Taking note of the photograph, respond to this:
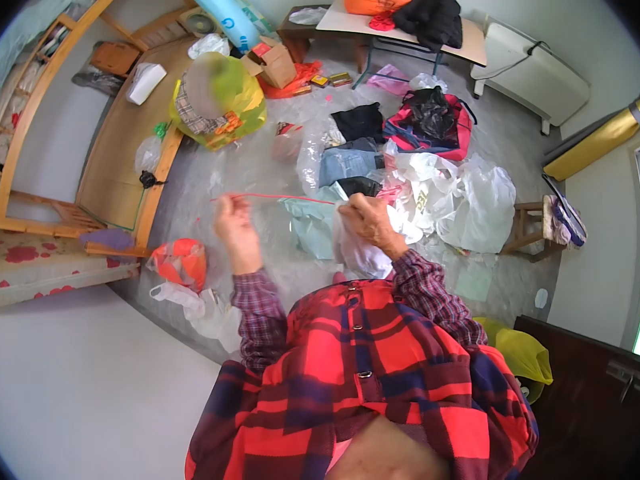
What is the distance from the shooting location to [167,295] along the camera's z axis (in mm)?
1166

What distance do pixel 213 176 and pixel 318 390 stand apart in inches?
59.72

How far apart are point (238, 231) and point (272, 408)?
258 mm

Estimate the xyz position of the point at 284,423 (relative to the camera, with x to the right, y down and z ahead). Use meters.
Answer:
(-0.031, 0.164, 0.175)

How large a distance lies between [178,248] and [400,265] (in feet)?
4.07

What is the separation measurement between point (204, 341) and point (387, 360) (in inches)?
58.21

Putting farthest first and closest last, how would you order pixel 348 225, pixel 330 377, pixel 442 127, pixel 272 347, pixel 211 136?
pixel 211 136
pixel 442 127
pixel 348 225
pixel 272 347
pixel 330 377

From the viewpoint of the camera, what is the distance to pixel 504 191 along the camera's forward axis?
0.92m

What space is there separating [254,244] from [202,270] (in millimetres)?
1128

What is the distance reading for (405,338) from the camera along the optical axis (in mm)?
281

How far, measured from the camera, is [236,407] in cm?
21.7

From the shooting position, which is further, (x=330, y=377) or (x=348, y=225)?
(x=348, y=225)

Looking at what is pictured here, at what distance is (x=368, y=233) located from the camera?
42.0 centimetres

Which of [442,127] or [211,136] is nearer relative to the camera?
[442,127]

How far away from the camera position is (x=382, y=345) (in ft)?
0.96

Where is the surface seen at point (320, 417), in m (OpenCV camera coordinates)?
(0.001, 0.158, 0.180)

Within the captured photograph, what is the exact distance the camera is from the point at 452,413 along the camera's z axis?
0.14 metres

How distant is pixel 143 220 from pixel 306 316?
4.395 feet

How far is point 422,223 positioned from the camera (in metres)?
1.14

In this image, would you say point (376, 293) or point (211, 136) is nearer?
point (376, 293)

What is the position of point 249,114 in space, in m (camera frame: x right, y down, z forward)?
(-0.409, -0.736, 1.275)

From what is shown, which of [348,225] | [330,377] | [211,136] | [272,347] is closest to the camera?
[330,377]

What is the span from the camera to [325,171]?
118.2cm
